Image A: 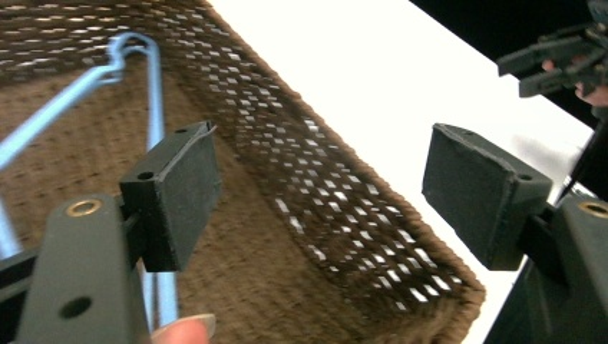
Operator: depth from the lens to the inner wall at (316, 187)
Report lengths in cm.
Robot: 21.8
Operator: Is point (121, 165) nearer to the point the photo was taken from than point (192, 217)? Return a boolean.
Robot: false
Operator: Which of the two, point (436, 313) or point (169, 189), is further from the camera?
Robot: point (436, 313)
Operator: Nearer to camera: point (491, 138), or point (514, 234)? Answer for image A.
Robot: point (514, 234)
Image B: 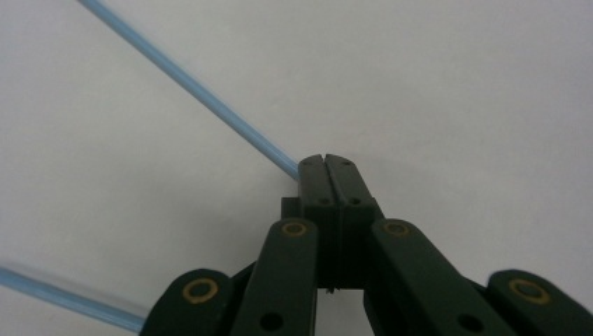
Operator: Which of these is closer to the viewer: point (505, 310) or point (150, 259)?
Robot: point (505, 310)
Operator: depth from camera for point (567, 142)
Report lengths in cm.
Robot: 11.5
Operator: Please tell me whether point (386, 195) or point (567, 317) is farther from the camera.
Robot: point (386, 195)
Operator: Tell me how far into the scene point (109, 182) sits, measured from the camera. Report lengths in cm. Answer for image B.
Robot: 11.8
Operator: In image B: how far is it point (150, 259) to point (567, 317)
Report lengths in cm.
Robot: 11.8
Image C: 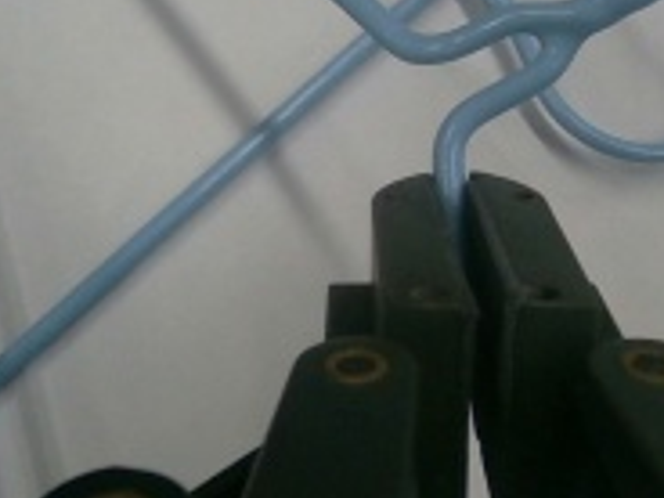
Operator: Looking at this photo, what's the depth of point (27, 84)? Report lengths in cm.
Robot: 17.0
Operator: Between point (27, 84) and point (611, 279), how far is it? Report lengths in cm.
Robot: 13.0
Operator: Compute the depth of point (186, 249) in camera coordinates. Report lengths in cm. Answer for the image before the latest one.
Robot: 11.4
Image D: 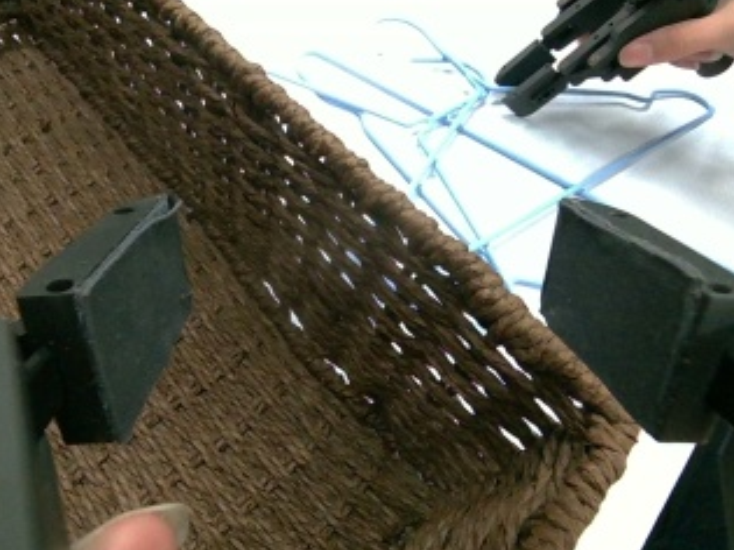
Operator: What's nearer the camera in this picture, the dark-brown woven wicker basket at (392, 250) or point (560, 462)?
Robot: point (560, 462)
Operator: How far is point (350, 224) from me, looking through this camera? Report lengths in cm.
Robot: 16.0
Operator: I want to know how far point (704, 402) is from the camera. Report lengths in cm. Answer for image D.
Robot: 8.0
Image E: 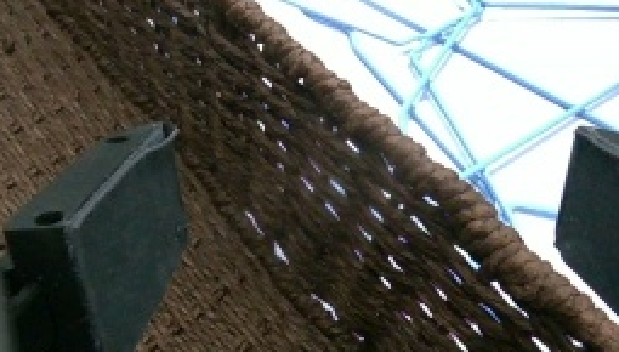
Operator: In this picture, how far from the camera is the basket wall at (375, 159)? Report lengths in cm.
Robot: 14.1
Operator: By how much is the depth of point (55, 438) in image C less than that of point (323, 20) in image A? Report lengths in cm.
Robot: 34.3
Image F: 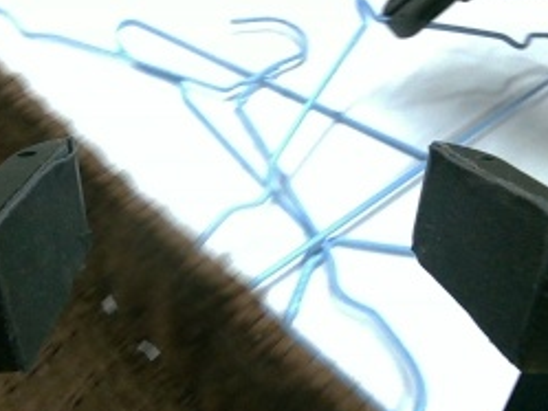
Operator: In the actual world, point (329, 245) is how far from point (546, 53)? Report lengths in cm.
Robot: 31.6
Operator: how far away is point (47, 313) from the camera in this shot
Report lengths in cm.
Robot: 8.5
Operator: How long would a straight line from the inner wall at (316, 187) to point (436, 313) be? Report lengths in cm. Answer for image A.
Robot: 10.5
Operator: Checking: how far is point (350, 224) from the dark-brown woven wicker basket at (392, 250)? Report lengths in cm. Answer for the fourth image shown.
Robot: 1.8
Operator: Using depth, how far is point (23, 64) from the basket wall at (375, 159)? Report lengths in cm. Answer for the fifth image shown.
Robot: 22.5
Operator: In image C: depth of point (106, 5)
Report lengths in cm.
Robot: 17.5
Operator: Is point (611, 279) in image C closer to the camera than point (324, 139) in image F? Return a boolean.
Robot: true
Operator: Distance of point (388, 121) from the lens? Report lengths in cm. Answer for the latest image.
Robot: 35.3
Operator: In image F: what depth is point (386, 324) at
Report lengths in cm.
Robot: 26.1
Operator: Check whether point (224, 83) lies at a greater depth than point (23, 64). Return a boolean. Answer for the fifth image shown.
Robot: false
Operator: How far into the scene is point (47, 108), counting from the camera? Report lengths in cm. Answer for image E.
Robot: 27.0
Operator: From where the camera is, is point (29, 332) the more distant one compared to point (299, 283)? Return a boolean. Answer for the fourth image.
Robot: false
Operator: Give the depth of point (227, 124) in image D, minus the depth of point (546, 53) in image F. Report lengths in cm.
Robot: -27.0
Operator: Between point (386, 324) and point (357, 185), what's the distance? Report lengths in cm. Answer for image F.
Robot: 9.2
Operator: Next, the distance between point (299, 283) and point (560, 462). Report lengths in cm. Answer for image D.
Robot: 12.1
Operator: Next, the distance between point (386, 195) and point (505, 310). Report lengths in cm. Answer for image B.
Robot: 6.3
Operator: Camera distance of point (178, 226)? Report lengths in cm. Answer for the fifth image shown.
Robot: 10.5
